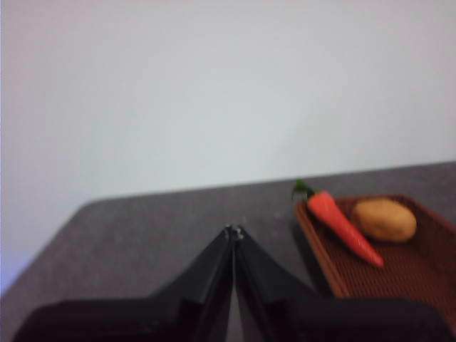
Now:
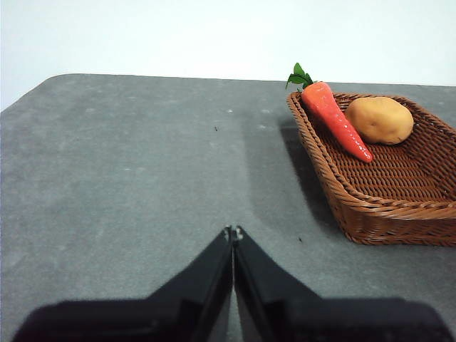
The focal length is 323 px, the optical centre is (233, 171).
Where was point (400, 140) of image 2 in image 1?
[407, 239]
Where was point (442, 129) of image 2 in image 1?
[443, 226]
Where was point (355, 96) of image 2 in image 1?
[357, 200]
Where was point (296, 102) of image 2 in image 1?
[302, 212]
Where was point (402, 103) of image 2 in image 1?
[402, 202]
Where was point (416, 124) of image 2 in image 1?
[419, 222]
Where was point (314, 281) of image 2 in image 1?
out of view
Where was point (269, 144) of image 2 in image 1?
[284, 253]
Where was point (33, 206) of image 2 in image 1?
out of view
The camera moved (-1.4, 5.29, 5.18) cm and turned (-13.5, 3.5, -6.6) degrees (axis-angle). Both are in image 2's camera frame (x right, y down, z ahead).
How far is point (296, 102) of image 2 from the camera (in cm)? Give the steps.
Same point in image 1: (302, 212)
Lens distortion: small
With the camera's turn undone = (302, 212) rotated by (13.5, -3.5, 6.6) degrees = (281, 142)
Parallax in y = 142 − 102 = 40 px
Pixels from centre = 142 − 171 = -29 px
Depth = (focal length × move down − pixels from centre × move ahead) / parallax = (323 × 5.29 − (-29) × 5.18) / 40 = (1708.67 − (-150.22)) / 40 = 1858.89 / 40 = 46.5 cm
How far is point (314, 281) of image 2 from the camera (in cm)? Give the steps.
Same point in image 1: out of view, so can't triangulate
Depth by eye ≈ 26.8 cm
